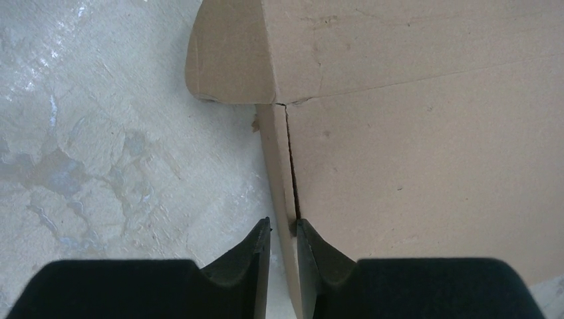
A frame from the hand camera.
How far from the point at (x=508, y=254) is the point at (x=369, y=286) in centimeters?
Straight line: 24.2 centimetres.

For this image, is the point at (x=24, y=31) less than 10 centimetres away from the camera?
no

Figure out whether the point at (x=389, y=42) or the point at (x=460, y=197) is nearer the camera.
The point at (x=389, y=42) is nearer the lens.

